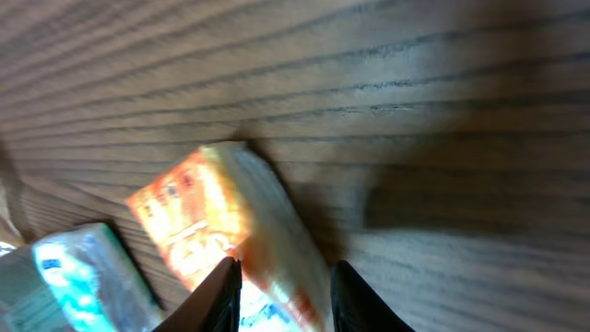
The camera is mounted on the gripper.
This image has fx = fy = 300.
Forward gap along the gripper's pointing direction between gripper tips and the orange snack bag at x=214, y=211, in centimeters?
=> 0.6 centimeters
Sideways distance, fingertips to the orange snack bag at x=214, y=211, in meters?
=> left by 0.024 meters
